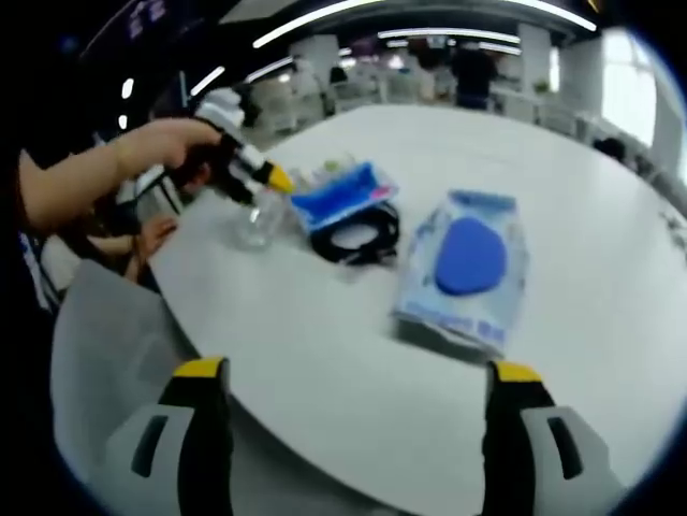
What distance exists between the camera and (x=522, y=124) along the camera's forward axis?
1.995ft

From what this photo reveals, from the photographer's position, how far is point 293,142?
2.205 ft

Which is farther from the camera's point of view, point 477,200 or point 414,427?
point 477,200

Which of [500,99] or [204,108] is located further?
[500,99]

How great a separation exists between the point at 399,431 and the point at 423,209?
26.7 centimetres

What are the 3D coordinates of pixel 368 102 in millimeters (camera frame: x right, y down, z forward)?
(207, -2075, 2451)

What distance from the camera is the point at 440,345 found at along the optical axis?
173mm

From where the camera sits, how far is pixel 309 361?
18.4cm

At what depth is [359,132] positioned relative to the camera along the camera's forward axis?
0.610m

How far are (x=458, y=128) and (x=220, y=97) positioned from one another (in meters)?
0.633

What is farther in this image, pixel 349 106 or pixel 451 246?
pixel 349 106

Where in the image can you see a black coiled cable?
[361,234]

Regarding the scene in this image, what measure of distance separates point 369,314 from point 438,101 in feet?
9.323

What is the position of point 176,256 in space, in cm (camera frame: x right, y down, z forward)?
(-34.1, -1.1, 34.7)

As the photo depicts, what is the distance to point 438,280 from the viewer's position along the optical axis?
206 mm

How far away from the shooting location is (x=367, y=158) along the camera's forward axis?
45.1 cm

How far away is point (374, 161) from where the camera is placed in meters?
0.434

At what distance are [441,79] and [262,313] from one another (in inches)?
142.47
